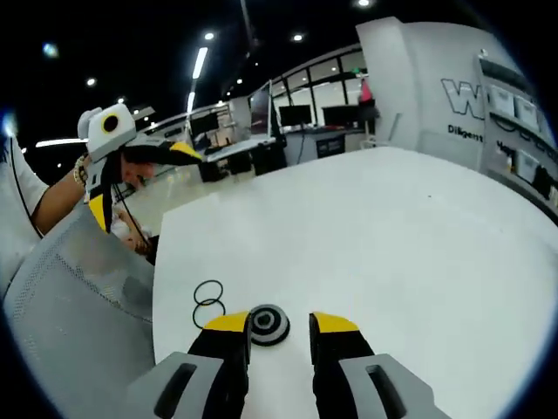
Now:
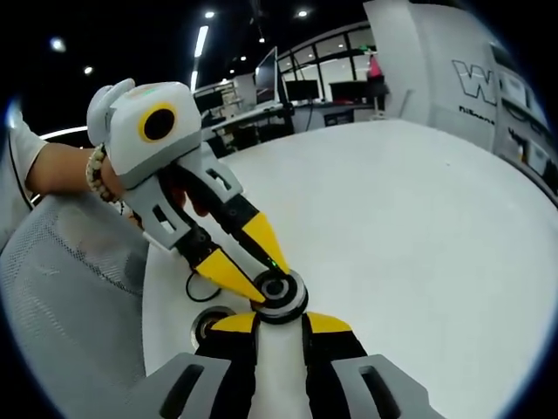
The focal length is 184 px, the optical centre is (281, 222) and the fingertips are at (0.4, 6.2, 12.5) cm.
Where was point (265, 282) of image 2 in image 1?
[257, 315]
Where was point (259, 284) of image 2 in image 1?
[252, 316]
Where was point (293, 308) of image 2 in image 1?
[277, 336]
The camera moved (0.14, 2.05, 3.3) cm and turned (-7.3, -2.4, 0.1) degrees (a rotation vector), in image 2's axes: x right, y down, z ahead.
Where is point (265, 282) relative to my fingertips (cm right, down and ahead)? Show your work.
In image 1: (257, 315)
Lens distortion: small
Without the rotation = (257, 315) rotated by (7.3, 2.4, -0.1) degrees = (266, 287)
Shift in y = 287 − 282 = 5 px, too small to triangulate
Estimated depth ≈ 13.1 cm
Right of the camera ≈ -1.2 cm
Down from the camera ≈ 4.5 cm
Offset = (right, down, depth) − fingertips = (-1.2, 4.5, 13.1) − (0.4, 6.2, 12.5) = (-1.6, -1.7, 0.6) cm
Between the fingers? maybe
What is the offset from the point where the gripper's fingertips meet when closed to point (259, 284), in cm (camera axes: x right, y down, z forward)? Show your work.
In image 1: (252, 316)
Lens distortion: small
Without the rotation = (252, 316) rotated by (7.3, 2.4, -0.1) degrees = (261, 288)
Shift in y = 288 − 284 = 4 px, too small to triangulate
Estimated depth ≈ 13.1 cm
Right of the camera ≈ -1.6 cm
Down from the camera ≈ 4.6 cm
Offset = (right, down, depth) − fingertips = (-1.6, 4.6, 13.1) − (0.4, 6.2, 12.5) = (-2.0, -1.6, 0.6) cm
Between the fingers? maybe
